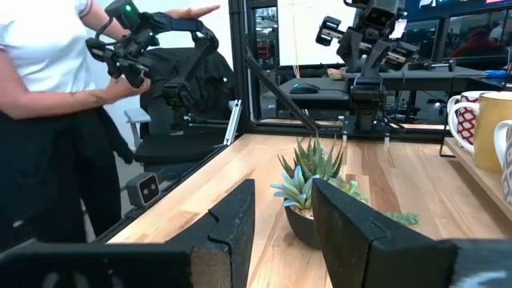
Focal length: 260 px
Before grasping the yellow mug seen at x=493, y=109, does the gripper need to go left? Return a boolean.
false
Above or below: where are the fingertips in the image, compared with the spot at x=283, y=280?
above
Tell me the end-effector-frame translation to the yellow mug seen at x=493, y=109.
340 mm to the right; 30 mm down; 287 mm forward
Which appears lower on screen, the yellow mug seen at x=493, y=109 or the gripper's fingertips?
the gripper's fingertips
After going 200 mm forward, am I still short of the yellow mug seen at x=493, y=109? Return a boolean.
true
